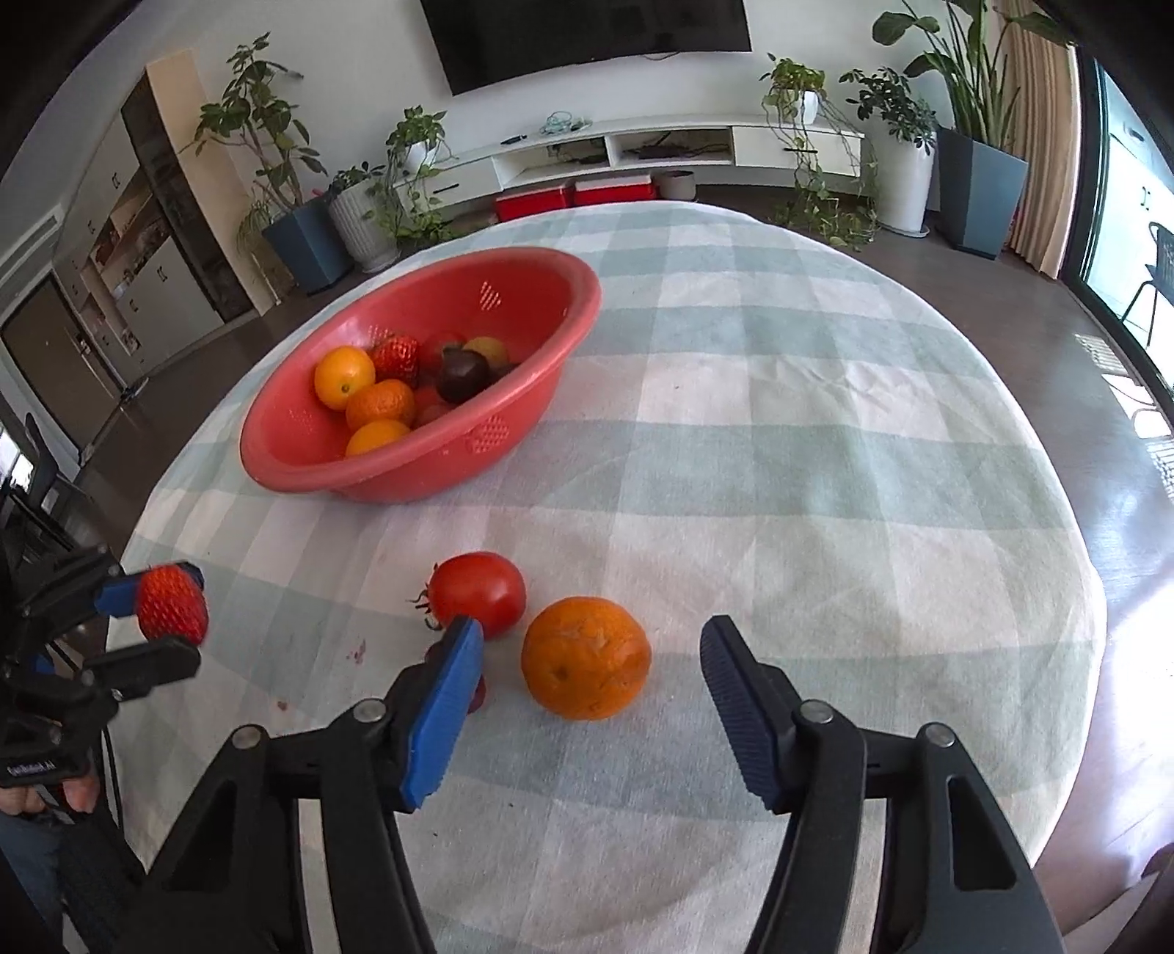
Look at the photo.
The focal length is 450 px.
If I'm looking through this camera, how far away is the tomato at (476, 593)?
Around 13.9cm
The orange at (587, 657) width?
Around 3.7cm
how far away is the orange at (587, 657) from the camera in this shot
Around 11.4cm
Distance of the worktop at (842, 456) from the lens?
Around 16.8cm
